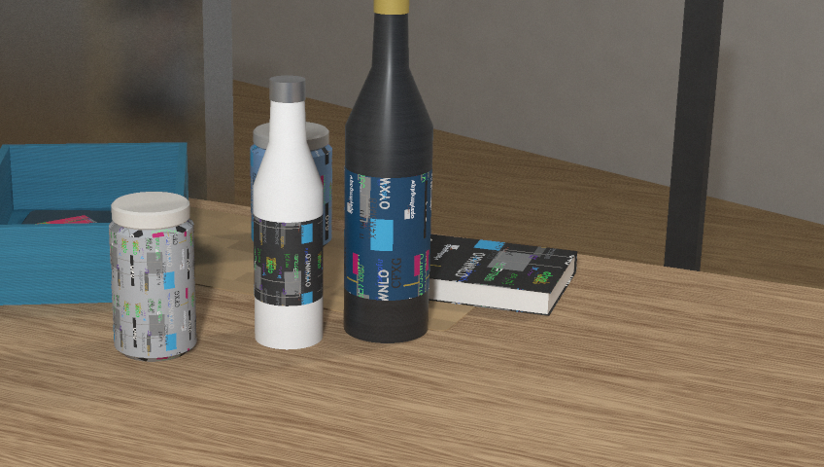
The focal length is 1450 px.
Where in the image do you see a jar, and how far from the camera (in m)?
(153,276), 1.193 m

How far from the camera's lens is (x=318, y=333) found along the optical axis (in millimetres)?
1267

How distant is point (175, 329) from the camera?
3.985 feet

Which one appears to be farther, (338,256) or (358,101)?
(338,256)

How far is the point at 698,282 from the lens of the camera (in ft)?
4.721

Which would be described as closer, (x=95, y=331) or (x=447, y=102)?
(x=95, y=331)

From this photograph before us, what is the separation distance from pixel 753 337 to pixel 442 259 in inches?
12.06

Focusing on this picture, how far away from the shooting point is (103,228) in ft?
4.348

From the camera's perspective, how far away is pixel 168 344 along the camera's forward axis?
3.986ft

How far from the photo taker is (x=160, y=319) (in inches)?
47.46

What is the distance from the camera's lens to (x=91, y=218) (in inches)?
61.18

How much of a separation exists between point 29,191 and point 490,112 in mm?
3863

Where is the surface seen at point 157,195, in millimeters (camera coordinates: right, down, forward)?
(-215, -32, 1228)

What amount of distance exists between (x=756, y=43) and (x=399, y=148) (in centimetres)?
354.9

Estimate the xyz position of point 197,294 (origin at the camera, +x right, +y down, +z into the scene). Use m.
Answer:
(-0.204, 0.058, 1.377)

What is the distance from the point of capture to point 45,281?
1.334 metres

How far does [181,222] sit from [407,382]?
229 millimetres

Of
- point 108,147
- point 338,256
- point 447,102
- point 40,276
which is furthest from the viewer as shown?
point 447,102
